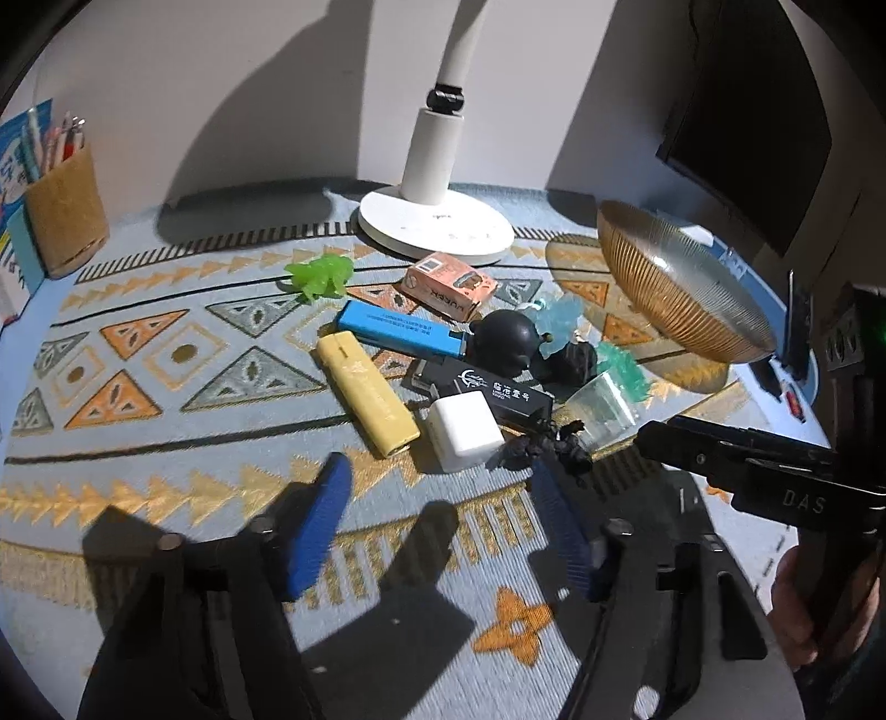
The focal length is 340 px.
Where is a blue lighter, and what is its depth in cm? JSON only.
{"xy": [399, 328], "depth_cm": 20.2}
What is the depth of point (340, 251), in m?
0.263
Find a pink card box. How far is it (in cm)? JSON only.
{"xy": [449, 286], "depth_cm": 22.7}
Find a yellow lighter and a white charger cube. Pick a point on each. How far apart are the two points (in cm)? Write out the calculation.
Yellow lighter: pixel (369, 400), depth ~ 16.6 cm
White charger cube: pixel (465, 431), depth ~ 14.8 cm
Offset in the image plane ~ 4.8 cm
Depth offset = 16.6 - 14.8 = 1.8 cm
Total distance = sqrt(offset in the image plane**2 + depth offset**2) = sqrt(4.8**2 + 1.8**2) = 5.1 cm
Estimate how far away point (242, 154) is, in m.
0.267
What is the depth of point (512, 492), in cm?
16.1
